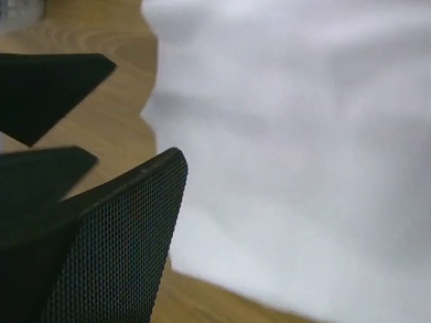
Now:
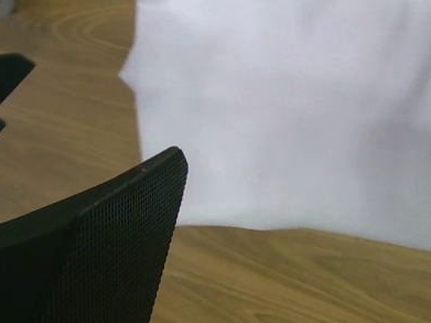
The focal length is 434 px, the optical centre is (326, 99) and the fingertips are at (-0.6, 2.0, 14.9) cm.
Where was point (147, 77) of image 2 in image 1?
[167, 120]
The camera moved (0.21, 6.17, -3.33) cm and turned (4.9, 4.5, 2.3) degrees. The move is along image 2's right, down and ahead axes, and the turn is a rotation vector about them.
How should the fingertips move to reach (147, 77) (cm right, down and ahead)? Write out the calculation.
Match in image 1: (167, 120)
Lens distortion: small
Without the rotation = (167, 120) rotated by (-4.9, -4.5, -2.3) degrees = (127, 166)
Parallax in y = 166 - 77 = 89 px
Pixels from centre = 166 - 99 = 67 px
Depth = (focal length · move down - pixels from centre · move ahead) / parallax = (434 · 6.17 - 67 · (-3.33)) / 89 = (2677.78 - (-223.11)) / 89 = 2900.89 / 89 = 32.6 cm
Right of the camera = (x - centre x) · depth / focal length = (147 - 326) · 32.6 / 434 = -13.4 cm
Down from the camera = (y - centre y) · depth / focal length = (77 - 99) · 32.6 / 434 = -1.7 cm
Offset = (right, down, depth) - fingertips = (-13.4, -1.7, 32.6) - (-0.6, 2.0, 14.9) = (-12.8, -3.7, 17.7) cm
Between the fingers? no
